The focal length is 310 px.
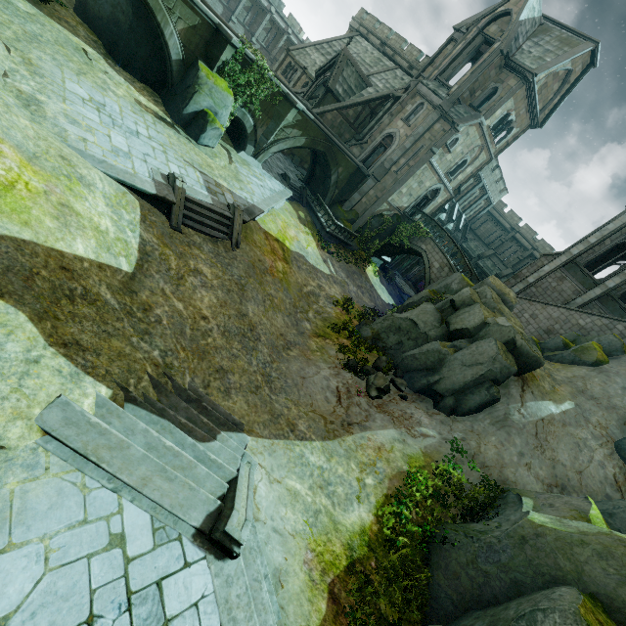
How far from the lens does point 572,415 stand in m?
14.8

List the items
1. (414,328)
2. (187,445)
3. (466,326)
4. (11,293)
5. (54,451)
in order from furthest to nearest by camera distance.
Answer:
(414,328) → (466,326) → (187,445) → (11,293) → (54,451)

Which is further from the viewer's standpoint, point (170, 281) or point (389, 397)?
point (389, 397)

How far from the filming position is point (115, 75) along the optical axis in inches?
610

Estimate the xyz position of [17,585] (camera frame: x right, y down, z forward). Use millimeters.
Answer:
(-3811, 3508, 4031)

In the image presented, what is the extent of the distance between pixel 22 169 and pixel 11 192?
3.88 feet

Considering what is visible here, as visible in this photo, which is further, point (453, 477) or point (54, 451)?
point (453, 477)

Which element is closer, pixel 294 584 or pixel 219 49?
pixel 294 584

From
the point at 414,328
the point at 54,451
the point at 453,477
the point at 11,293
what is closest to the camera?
the point at 54,451

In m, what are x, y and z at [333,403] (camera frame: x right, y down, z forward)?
(0.81, 3.63, 12.57)

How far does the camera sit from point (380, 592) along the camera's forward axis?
8.00 meters

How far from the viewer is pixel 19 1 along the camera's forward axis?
43.3ft

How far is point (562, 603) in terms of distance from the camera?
6.24 m

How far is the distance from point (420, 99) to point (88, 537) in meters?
34.1

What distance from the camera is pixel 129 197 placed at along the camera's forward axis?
431 inches

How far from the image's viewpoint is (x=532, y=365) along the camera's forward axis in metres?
14.1

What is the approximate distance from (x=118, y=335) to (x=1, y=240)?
2.84 m

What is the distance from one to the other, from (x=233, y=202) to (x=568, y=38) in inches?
1167

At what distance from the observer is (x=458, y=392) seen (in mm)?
13609

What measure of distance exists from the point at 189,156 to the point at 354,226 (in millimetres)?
17224

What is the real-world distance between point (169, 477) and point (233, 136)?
76.2 feet

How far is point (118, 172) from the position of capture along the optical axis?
35.5 ft

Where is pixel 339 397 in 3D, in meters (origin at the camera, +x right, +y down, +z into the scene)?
(1.12, 3.52, 13.01)
